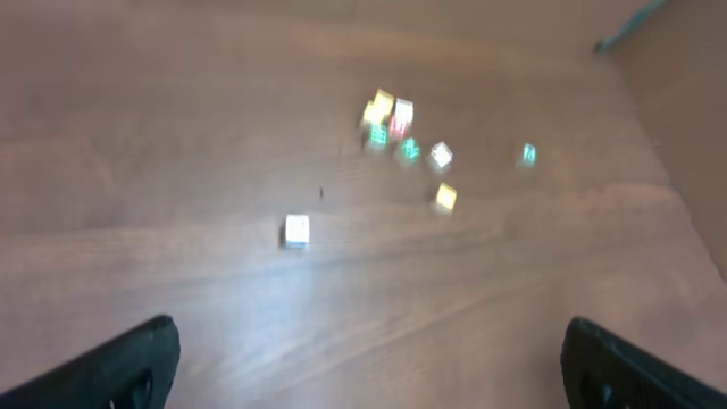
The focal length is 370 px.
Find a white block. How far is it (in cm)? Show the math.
Position in the image: (297, 220)
Edge pixels: (297, 215), (297, 247)
Size in the image = 247 − 215 = 32 px
Real size ≈ 4.2 cm
Distance = focal length × real size / size in the image = 370 × 4.2 / 32 = 48.6 cm
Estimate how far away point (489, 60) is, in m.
0.815
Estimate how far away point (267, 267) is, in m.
0.476
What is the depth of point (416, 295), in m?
0.537
